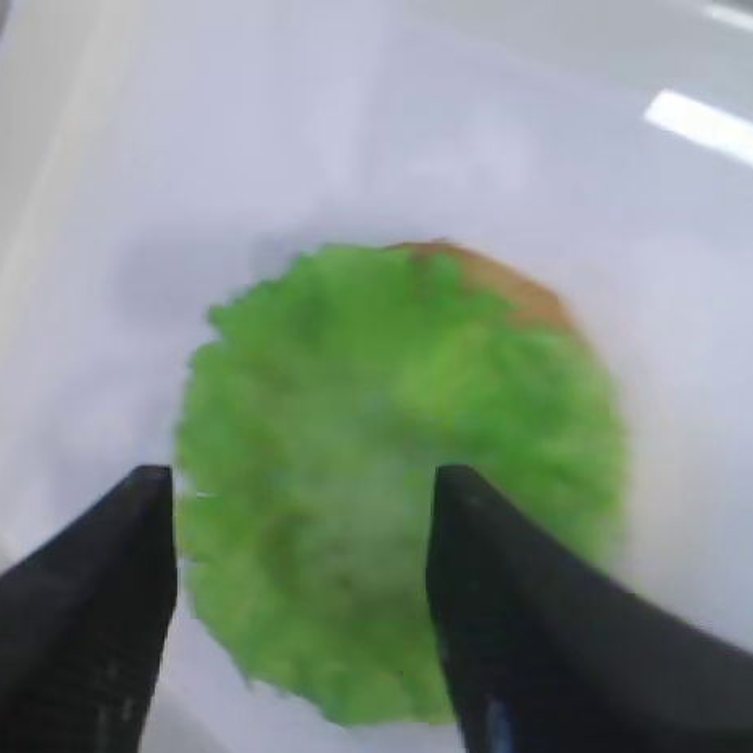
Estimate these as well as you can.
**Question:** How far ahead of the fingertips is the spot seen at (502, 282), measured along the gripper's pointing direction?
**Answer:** approximately 62 mm

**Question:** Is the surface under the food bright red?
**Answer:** No, the surface under the food is whitish, not red.

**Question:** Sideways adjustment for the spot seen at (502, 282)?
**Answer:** right by 44 mm

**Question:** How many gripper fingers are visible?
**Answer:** Two gripper fingers

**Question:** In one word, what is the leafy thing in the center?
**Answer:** Lettuce

